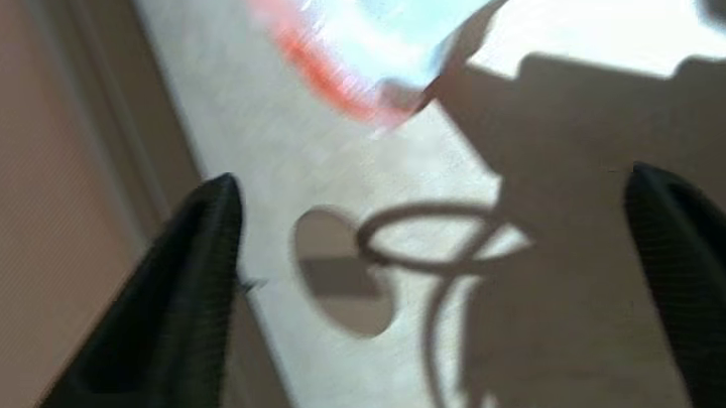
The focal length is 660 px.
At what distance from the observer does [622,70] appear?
0.171 metres

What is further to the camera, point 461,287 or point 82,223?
point 82,223

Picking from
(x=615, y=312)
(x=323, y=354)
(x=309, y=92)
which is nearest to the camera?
(x=615, y=312)

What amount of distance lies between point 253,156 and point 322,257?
0.056 meters

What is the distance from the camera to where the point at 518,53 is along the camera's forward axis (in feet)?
0.623

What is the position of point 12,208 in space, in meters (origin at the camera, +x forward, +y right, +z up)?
(0.290, -0.152, -0.002)

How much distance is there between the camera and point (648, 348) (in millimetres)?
197

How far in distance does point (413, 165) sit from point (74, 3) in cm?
18.5

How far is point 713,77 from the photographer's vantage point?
15.6 cm

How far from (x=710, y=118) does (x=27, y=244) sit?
270 mm

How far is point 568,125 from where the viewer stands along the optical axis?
0.188 m

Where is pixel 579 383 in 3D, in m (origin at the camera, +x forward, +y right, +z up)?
(0.221, 0.073, -0.061)

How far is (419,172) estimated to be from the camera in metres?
0.236

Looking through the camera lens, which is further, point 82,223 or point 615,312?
point 82,223

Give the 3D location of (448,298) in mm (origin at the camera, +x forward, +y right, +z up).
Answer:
(250, 32, -36)

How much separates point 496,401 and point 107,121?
0.714ft

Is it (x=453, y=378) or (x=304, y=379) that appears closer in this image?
(x=453, y=378)

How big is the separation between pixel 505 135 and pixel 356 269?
4.10 inches

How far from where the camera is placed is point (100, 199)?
31.5cm

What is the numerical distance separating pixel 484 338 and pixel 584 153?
0.288 ft

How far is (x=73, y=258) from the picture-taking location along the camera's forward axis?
0.305 metres

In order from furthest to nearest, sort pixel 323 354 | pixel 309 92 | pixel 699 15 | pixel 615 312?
pixel 323 354, pixel 309 92, pixel 615 312, pixel 699 15

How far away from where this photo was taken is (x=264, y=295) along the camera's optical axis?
349mm
